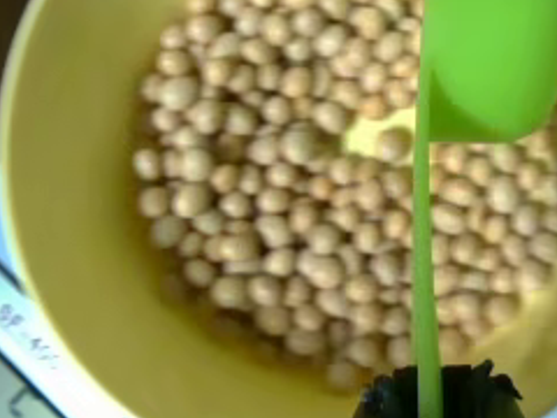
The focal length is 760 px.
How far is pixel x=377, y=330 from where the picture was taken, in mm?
154 millimeters
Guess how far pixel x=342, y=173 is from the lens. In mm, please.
158 millimeters
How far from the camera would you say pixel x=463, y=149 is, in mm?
154 millimeters
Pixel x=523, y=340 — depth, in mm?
142 millimeters
